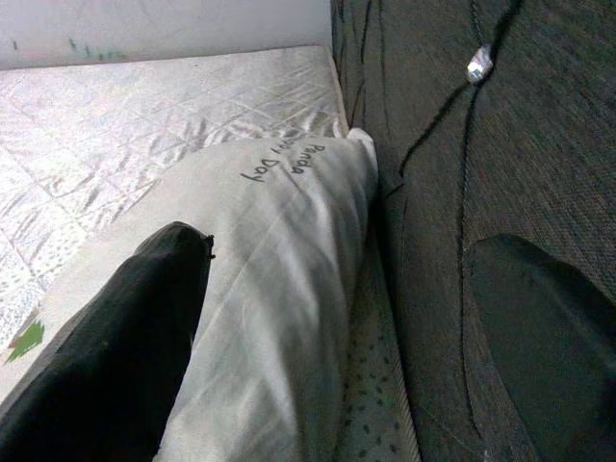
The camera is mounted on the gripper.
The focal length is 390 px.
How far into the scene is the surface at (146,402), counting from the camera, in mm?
From the lens, the surface at (146,402) is about 68 millimeters away.
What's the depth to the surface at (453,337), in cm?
The camera sees the surface at (453,337) at a depth of 24.3 centimeters.
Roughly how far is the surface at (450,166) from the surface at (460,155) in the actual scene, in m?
distance from the surface at (450,166) to the surface at (460,155) is roughly 0.016 meters
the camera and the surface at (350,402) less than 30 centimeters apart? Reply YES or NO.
NO
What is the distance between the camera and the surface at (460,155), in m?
Seen from the camera, the surface at (460,155) lies at a depth of 0.212 meters.
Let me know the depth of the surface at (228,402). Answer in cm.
Along the camera's viewing axis, the surface at (228,402) is 24.7 centimeters out.
